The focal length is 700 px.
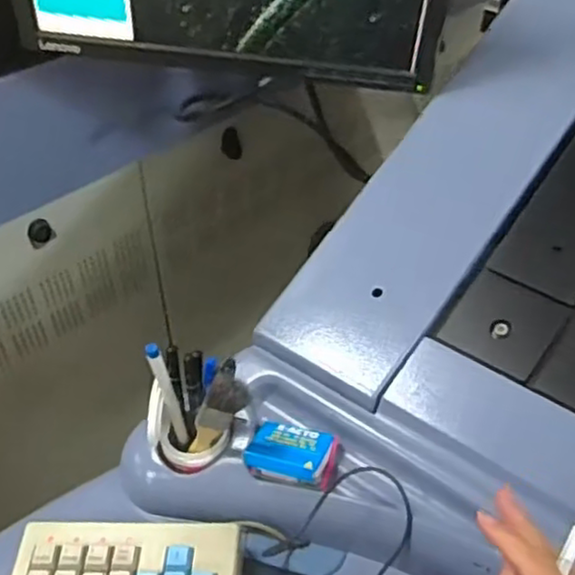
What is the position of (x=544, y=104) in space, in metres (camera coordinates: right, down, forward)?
(0.218, -0.153, 0.603)

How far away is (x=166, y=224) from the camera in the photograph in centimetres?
108.1

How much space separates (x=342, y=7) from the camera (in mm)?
630

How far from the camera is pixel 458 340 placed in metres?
0.537

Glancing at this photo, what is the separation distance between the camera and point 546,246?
21.97 inches

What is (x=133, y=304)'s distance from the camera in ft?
3.628

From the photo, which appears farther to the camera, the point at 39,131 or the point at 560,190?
the point at 39,131

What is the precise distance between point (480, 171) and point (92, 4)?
366 mm

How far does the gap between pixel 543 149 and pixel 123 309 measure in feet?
2.301

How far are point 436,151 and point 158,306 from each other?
65.2cm

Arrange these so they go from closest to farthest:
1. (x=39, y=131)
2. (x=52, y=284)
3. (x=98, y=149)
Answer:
(x=39, y=131)
(x=98, y=149)
(x=52, y=284)

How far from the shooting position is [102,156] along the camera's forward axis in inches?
34.62

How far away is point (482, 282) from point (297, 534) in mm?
249

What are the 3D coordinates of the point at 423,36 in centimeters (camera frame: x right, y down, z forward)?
(12.1, -21.7, 63.7)

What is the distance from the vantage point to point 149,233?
1.064 meters

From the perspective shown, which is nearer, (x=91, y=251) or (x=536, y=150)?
(x=536, y=150)

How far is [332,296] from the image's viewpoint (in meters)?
0.585

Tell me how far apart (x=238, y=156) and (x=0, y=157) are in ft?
1.448

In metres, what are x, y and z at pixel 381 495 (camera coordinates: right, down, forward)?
(0.069, 0.154, 0.497)

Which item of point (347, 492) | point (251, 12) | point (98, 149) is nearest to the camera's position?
point (347, 492)

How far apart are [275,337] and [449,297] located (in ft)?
0.476

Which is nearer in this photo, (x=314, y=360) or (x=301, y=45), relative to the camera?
(x=314, y=360)

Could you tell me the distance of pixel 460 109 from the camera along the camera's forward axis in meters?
0.620
